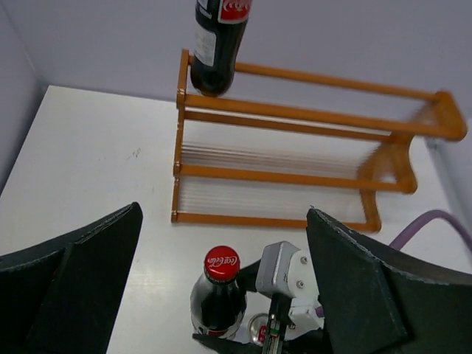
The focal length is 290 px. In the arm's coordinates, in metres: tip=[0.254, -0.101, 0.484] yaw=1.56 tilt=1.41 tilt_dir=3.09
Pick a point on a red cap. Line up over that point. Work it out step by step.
Red cap: at (220, 265)
Where the gripper would land: (176, 307)
Offset right in the image: about 0.014 m
Offset up in the image: about -0.009 m (as if seen from straight overhead; perspective puts the point's pixel above the landing spot)
Image right, in the arm's axes = (cos(yaw), sin(yaw)) = (cos(1.56), sin(1.56)) = (0.011, 1.000)
Image up, in the arm's axes = (-sin(yaw), cos(yaw)) = (-1.000, 0.011)
Move = offset right * image right + offset up * image up = 0.014 * (0.011, 1.000) + (-0.009) * (-1.000, 0.011) = (0.009, 0.014) m
Target = tip + move = (0.254, -0.101) + (0.009, 0.014) = (0.263, -0.087) m
Length of the move = sqrt(0.009^2 + 0.014^2) = 0.017 m
Lined up already (within 0.02 m)? 0.017 < 0.02, so yes
